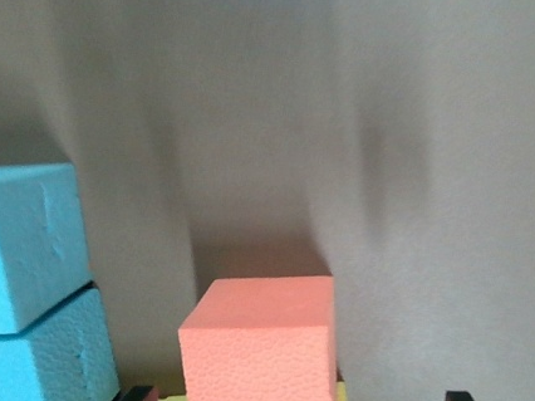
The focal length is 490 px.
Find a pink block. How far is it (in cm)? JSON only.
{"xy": [258, 338], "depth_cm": 17.8}
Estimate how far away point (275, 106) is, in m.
0.223
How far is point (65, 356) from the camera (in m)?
0.216
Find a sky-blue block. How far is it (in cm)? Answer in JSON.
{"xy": [6, 239], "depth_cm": 18.4}
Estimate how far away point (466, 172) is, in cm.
22.8
